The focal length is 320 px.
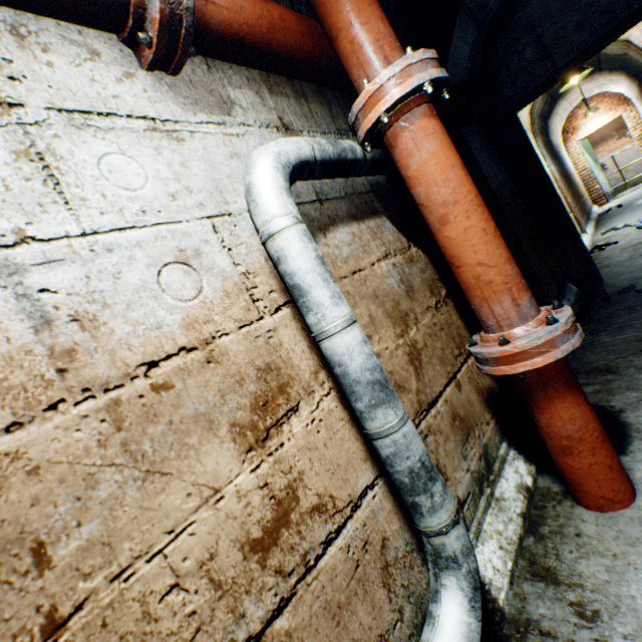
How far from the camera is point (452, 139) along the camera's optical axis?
9.25 feet

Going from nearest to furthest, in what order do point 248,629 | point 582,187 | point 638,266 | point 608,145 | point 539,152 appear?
1. point 248,629
2. point 638,266
3. point 539,152
4. point 582,187
5. point 608,145

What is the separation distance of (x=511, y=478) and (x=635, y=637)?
62 centimetres

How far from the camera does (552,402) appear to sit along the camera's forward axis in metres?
1.21

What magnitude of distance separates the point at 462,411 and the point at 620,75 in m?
10.2

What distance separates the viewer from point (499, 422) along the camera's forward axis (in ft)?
5.49

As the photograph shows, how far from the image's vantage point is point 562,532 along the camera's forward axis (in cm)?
124

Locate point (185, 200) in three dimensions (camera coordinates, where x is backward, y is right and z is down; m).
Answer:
(-0.93, -0.39, -0.35)

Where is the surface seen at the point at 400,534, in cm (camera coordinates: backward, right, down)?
(-103, 26, 68)

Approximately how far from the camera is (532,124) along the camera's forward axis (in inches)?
239

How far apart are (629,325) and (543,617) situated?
92.0 inches

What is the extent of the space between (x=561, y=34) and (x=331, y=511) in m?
4.58

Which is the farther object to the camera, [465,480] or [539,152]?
[539,152]

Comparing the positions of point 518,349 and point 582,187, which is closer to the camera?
point 518,349

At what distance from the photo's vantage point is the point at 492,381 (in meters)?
1.78

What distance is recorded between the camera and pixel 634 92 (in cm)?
773

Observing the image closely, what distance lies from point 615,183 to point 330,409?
702 inches

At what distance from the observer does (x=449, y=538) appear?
0.94 meters

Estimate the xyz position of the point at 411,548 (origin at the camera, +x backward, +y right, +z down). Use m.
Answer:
(-1.04, 0.29, 0.73)

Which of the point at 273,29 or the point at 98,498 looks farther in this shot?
the point at 273,29

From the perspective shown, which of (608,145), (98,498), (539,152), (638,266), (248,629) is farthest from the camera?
(608,145)

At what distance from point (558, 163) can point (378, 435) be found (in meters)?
9.64

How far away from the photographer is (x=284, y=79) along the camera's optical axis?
4.73ft
